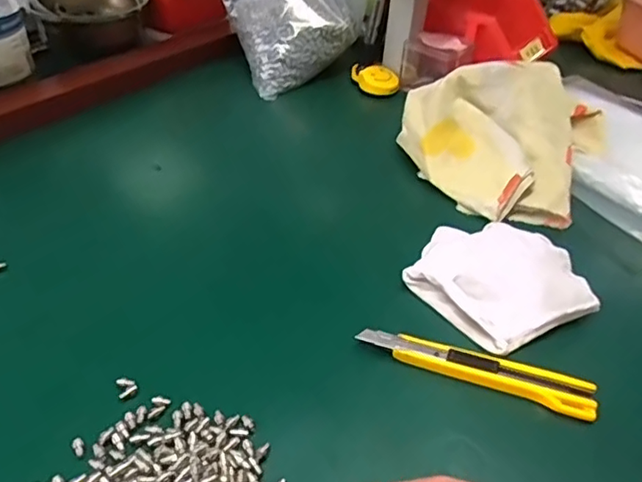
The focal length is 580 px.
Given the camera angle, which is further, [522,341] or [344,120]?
[344,120]

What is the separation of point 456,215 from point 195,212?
1.401ft

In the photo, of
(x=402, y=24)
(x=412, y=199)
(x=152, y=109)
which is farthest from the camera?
(x=152, y=109)

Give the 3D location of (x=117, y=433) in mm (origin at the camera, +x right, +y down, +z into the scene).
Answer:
(-105, 99, 299)

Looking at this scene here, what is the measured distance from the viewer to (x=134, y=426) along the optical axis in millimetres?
304

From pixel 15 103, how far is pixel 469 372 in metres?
0.52

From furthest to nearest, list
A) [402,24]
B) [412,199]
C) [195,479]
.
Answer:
1. [402,24]
2. [412,199]
3. [195,479]

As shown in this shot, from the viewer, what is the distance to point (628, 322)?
437mm

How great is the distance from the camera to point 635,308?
1.409 feet

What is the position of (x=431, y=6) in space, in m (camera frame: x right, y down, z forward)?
(0.123, -0.261, 0.646)

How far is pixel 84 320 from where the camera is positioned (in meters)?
0.71

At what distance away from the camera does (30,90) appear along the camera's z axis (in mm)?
600

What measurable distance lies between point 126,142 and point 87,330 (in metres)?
0.25

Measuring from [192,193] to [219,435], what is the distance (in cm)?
52.8

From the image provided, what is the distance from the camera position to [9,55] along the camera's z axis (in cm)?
54.3

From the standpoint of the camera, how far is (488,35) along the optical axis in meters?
0.62

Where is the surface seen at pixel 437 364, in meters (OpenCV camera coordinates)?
(0.068, 0.072, 0.340)

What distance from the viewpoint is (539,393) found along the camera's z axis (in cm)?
32.4

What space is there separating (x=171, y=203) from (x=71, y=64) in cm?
22.0

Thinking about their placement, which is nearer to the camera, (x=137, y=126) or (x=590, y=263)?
(x=590, y=263)

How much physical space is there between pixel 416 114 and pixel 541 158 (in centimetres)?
11.6

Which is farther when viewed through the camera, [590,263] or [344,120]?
[344,120]

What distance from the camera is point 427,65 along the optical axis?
68.4 cm
